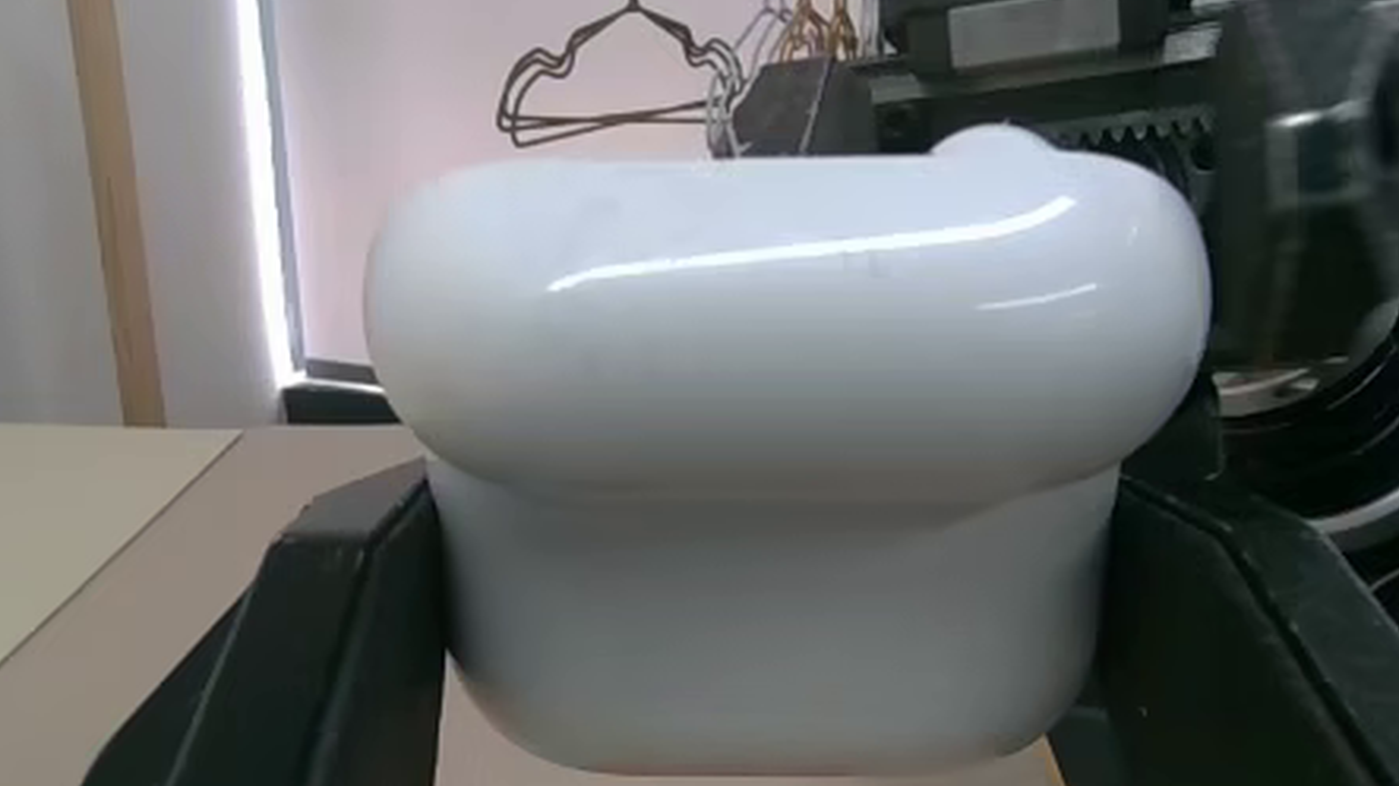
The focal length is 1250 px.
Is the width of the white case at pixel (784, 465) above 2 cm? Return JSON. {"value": true}
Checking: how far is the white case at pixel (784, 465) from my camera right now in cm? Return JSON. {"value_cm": 7.8}
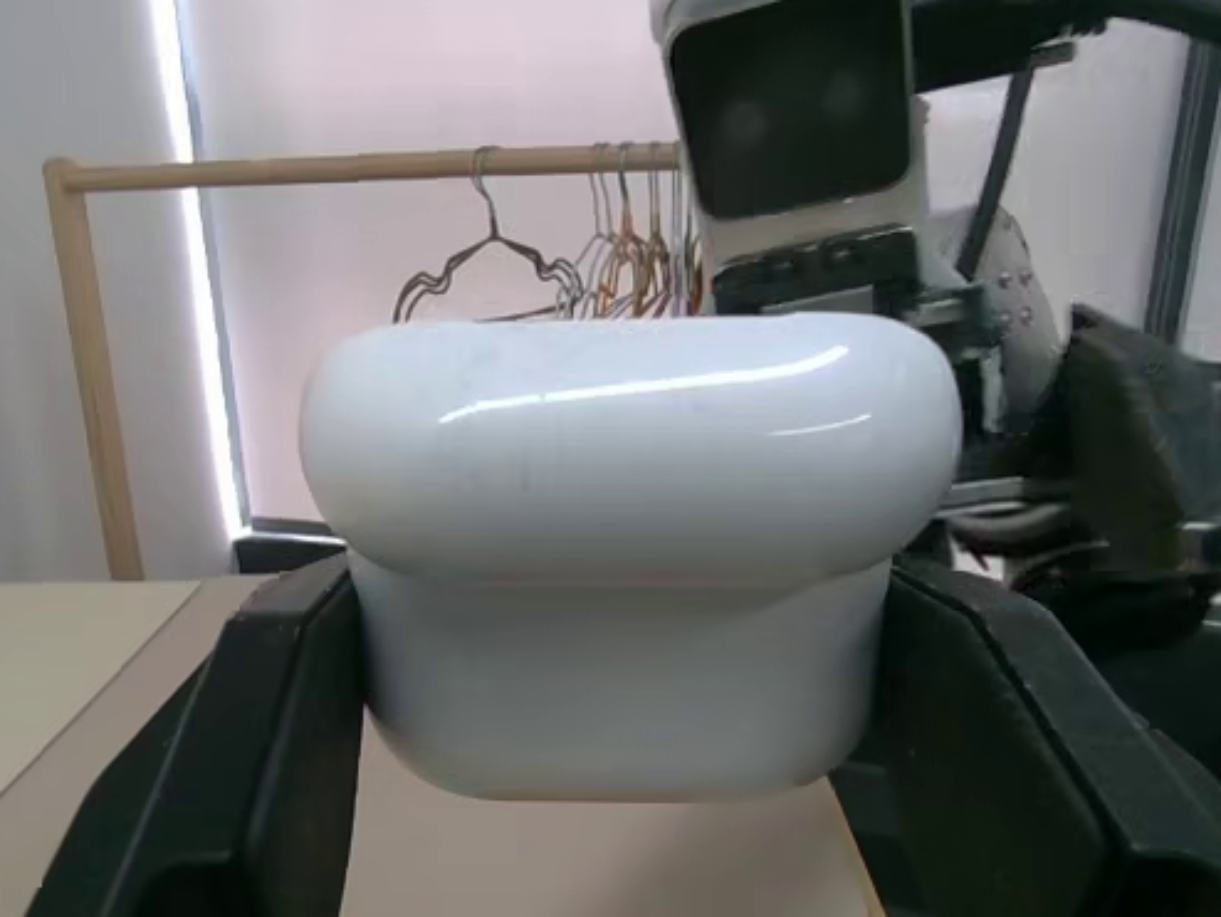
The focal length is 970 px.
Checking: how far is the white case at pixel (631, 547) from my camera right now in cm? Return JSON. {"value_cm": 7.9}
